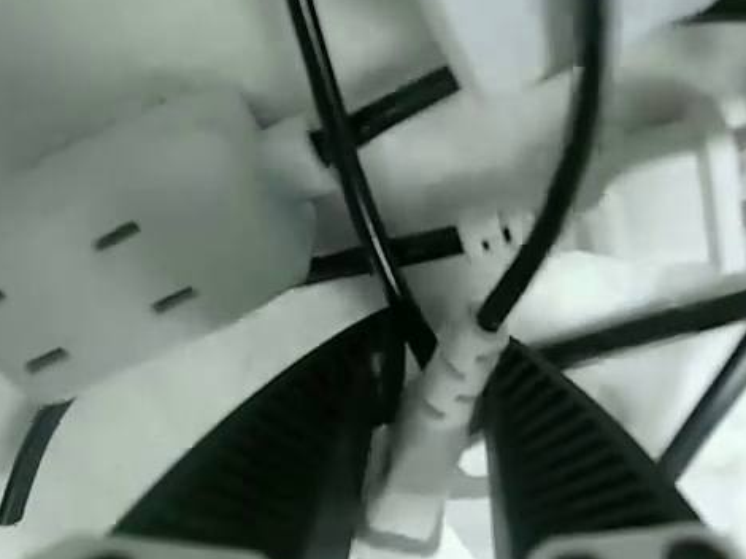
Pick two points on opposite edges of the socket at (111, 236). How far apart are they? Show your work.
Actual size ≈ 3.2 cm
Endpoints: (65, 149), (170, 347)
Apparent size = √((170 − 65)² + (347 − 149)²) = 224 px
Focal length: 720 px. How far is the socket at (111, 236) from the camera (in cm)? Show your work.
Distance = focal length × actual size ÷ apparent size = 720 × 3.2 ÷ 224 = 10.3 cm
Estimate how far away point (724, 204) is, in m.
0.097
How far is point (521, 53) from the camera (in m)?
0.078
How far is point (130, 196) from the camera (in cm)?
9.8
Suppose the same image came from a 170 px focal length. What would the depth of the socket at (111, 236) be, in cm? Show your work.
Distance = focal length × actual size ÷ apparent size = 170 × 3.2 ÷ 224 = 2.4 cm
